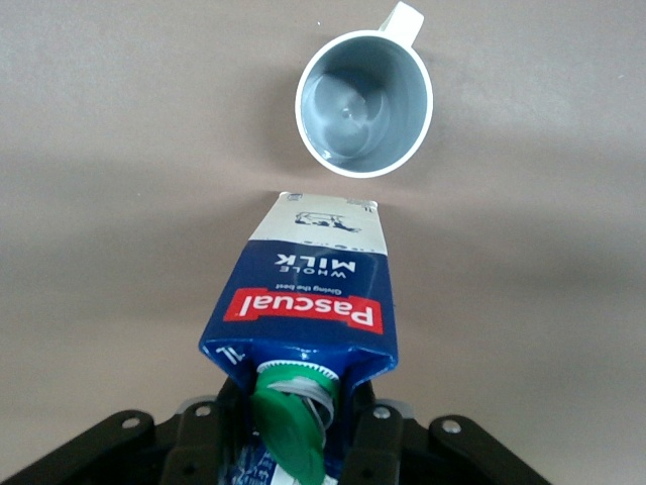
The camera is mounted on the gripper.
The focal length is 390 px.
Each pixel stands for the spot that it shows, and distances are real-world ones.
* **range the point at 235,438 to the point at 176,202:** 25 cm
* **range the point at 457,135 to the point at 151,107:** 25 cm
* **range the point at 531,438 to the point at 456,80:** 38 cm
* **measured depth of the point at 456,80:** 32 cm
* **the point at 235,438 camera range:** 13 cm
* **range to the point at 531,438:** 42 cm
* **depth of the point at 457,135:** 33 cm
